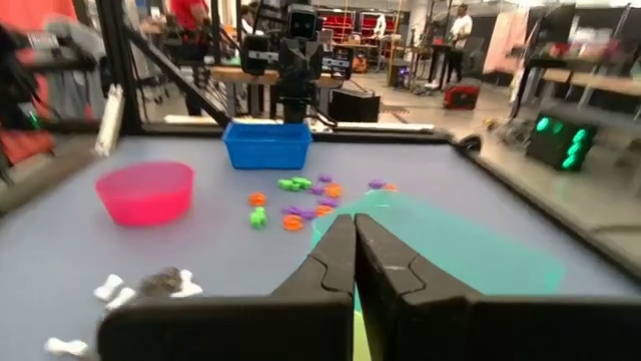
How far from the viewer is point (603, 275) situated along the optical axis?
1.144 ft

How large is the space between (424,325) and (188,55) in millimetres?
3168

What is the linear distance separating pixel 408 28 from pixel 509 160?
2316mm

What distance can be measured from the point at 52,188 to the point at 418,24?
15.016 feet

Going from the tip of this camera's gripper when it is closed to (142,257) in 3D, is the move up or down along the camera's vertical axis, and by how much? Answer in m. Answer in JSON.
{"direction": "down", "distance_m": 0.058}

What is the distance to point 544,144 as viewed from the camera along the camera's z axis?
2829mm

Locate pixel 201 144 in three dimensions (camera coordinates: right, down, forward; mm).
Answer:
(-252, -78, 703)

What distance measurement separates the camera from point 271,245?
0.359 metres

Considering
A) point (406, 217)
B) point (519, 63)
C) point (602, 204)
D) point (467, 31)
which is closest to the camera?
point (406, 217)

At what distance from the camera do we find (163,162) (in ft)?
1.589

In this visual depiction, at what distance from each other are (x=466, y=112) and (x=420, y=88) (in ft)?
2.696

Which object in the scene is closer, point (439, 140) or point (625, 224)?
point (439, 140)

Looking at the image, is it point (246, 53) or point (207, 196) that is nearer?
point (207, 196)

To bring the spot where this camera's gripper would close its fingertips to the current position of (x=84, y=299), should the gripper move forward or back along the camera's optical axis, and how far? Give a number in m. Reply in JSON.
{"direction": "forward", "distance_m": 0.165}

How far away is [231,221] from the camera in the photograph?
1.321 feet

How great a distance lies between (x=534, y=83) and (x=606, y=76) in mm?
746

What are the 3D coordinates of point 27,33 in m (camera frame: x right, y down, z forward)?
(-0.774, -0.391, 0.861)

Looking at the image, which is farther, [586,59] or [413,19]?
[413,19]

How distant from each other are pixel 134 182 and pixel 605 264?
0.601 metres

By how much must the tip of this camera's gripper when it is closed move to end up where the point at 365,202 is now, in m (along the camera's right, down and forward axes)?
(0.055, 0.011, 0.358)

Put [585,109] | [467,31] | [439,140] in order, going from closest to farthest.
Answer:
[439,140]
[585,109]
[467,31]

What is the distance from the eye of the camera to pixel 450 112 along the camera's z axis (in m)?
3.753

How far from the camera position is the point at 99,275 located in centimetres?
30.1

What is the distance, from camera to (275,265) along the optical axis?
328 mm

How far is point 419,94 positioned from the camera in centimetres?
447.0

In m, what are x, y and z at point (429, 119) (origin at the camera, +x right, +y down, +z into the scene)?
(1.136, -0.631, 3.369)

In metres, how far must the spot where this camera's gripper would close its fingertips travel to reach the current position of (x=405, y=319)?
0.053
